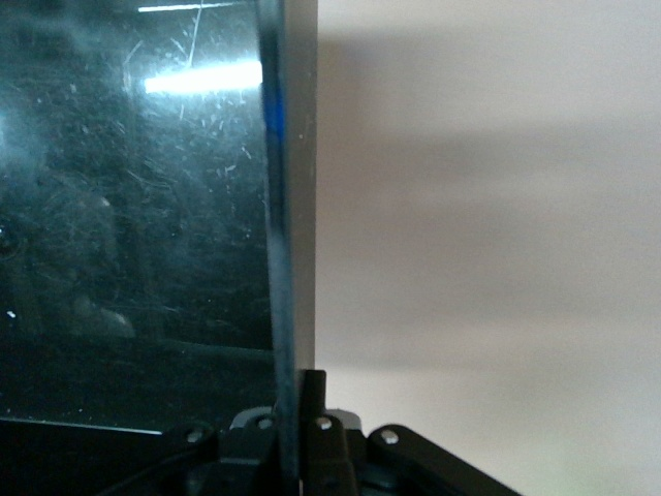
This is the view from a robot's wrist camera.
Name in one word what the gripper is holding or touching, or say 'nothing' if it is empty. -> Panel
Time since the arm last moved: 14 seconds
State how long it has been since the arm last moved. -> 14 seconds
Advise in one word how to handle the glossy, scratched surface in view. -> Gently
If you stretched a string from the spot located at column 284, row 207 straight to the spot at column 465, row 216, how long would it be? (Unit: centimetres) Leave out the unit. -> 22.7
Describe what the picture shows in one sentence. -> A dark, glossy, scratched panel reflecting bright lights fills the left side, with black gripper parts at the bottom and a plain, pale, blurry surface on the right.
